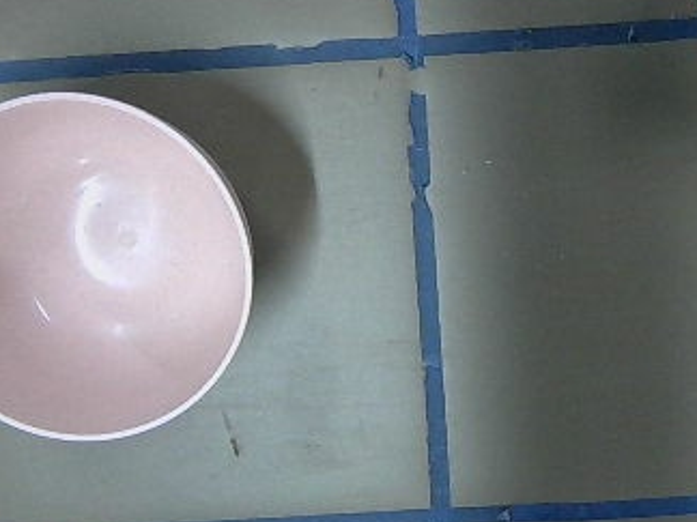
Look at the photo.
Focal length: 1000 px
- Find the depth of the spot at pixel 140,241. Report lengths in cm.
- 49 cm.
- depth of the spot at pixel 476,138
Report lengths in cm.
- 47 cm.
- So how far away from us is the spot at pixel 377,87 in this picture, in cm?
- 47 cm.
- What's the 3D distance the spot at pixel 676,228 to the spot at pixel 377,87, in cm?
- 16 cm.
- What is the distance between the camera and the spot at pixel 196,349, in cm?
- 46 cm.
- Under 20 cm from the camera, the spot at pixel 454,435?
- No.
